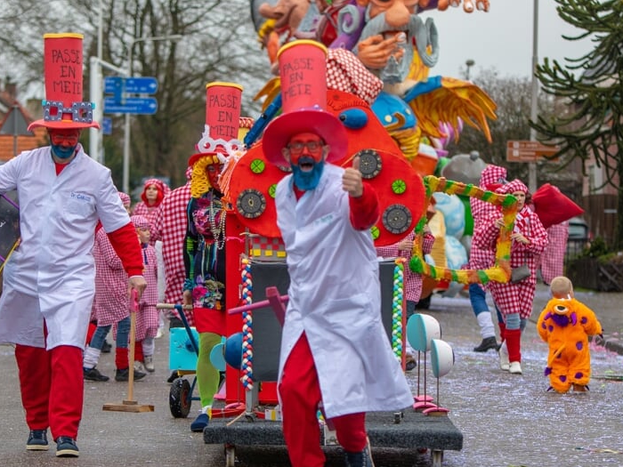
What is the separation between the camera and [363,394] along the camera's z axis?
7678 millimetres

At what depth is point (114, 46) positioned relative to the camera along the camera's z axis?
58222mm

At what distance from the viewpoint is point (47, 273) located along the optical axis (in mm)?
9576

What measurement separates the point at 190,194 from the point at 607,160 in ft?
66.7

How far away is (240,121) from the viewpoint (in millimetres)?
11889

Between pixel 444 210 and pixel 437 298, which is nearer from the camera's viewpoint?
pixel 444 210

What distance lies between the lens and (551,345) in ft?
45.2

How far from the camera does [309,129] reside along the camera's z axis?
7.84 meters

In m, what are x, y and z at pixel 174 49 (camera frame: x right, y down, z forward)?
(-5.02, -6.77, 59.38)

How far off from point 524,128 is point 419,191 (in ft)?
124

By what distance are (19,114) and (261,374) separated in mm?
19489

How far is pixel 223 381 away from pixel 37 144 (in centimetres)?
3538

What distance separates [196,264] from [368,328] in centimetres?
306

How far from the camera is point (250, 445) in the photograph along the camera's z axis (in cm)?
893

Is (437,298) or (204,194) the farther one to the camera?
(437,298)

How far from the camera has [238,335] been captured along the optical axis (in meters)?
9.40

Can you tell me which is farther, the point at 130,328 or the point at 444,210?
the point at 444,210

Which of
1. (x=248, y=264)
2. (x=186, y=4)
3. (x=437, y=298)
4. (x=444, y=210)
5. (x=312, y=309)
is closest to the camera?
(x=312, y=309)

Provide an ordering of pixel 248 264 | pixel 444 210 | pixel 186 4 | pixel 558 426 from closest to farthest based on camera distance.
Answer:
pixel 248 264 → pixel 558 426 → pixel 444 210 → pixel 186 4

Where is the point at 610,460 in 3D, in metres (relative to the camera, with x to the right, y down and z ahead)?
(1.73, 1.31, 9.42)

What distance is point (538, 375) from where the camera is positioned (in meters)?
15.3

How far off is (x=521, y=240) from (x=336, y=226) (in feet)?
26.8

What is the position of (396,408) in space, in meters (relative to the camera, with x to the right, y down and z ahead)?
(0.41, 0.85, 7.86)
